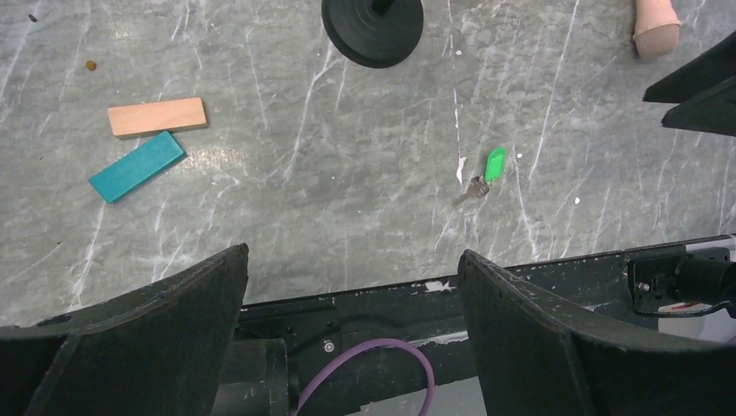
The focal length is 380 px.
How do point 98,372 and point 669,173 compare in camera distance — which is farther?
point 669,173

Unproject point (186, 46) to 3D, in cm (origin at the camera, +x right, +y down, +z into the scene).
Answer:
(-16.7, -15.2, 34.3)

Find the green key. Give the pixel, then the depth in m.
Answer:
[496,163], 0.428 m

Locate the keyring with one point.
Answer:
[474,189]

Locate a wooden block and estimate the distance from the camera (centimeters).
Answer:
(157, 118), 32.4 centimeters

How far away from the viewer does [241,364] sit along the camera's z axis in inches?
9.21

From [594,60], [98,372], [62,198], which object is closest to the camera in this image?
[98,372]

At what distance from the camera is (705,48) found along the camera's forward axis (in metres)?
0.56

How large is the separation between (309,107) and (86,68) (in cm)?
19.4

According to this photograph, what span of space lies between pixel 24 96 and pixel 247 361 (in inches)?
11.42

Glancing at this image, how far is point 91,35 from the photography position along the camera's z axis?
320 mm

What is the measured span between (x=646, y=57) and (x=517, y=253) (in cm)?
33.0

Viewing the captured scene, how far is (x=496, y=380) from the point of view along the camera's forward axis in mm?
104

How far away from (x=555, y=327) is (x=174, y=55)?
0.38 m

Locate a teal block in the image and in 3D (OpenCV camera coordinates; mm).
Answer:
[137, 167], at (-199, -37, 322)

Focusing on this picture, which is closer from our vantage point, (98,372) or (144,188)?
(98,372)

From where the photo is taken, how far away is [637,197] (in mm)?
520

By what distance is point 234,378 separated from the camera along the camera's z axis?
22.7 centimetres

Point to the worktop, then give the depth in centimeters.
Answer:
[347,155], 39.1 centimeters

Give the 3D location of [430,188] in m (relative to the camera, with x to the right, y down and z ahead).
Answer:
(0.071, -0.025, 0.421)

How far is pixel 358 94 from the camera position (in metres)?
0.39

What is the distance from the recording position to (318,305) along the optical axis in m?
0.38
